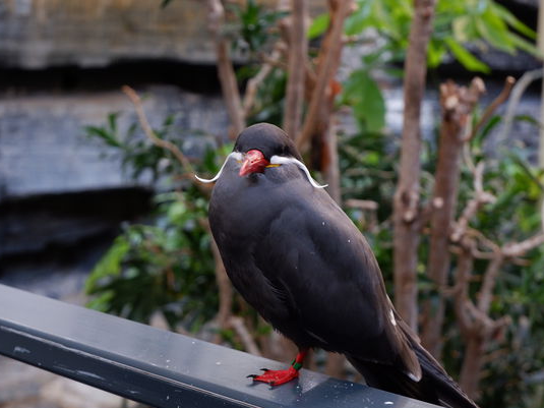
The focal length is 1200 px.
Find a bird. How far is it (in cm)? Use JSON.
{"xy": [313, 272], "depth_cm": 93.3}
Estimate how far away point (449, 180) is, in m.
1.417
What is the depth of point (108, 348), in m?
0.863
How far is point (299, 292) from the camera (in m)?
0.939
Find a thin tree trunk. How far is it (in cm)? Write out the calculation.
Position in the image: (445, 198)
Opposite edges: (435, 357), (458, 86)
Size in the image = sqrt((458 - 435)^2 + (357 - 86)^2) = 272 px
Real size ≈ 32.0 cm
Depth = focal length * real size / size in the image = 1200 * 32.0 / 272 = 141.2 cm
